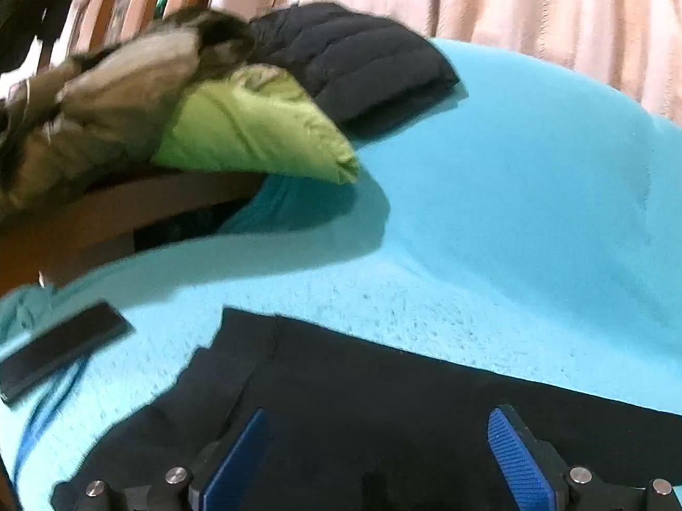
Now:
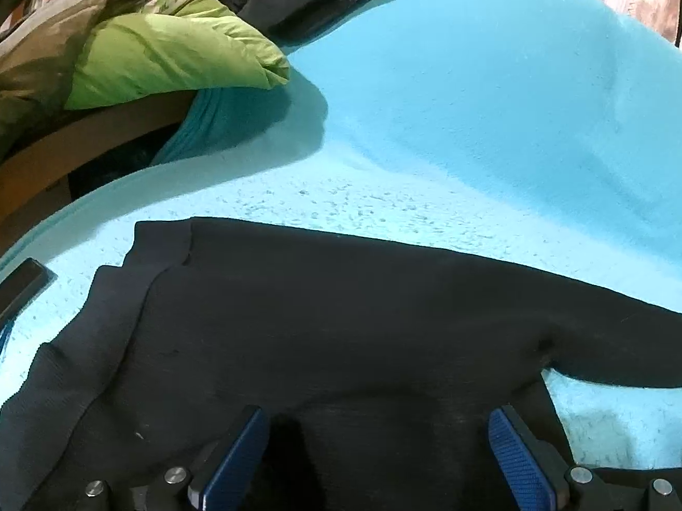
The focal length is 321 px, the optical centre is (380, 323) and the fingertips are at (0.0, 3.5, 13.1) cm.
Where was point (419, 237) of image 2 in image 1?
[465, 354]
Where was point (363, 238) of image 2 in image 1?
[420, 356]
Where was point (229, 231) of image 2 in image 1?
[312, 335]
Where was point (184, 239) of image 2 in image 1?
[269, 336]
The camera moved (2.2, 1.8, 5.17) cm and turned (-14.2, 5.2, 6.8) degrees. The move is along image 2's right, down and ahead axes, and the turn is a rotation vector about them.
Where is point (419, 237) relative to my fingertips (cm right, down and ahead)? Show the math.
Match in image 1: (465, 354)
Lens distortion: too large to triangulate
Depth by eye ≈ 28.5 cm
Right of the camera ≈ 3.6 cm
Down from the camera ≈ -7.9 cm
From the fingertips = (right, down, depth) - fingertips = (3.6, -7.9, 28.5) - (0.0, 3.5, 13.1) = (3.6, -11.4, 15.4) cm
Between the fingers? no
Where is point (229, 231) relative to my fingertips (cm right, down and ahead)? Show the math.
Match in image 1: (312, 335)
Lens distortion: too large to triangulate
Depth by eye ≈ 19.9 cm
Right of the camera ≈ -10.5 cm
Down from the camera ≈ -6.4 cm
From the fingertips = (right, down, depth) - fingertips = (-10.5, -6.4, 19.9) - (0.0, 3.5, 13.1) = (-10.5, -9.9, 6.8) cm
Between the fingers? no
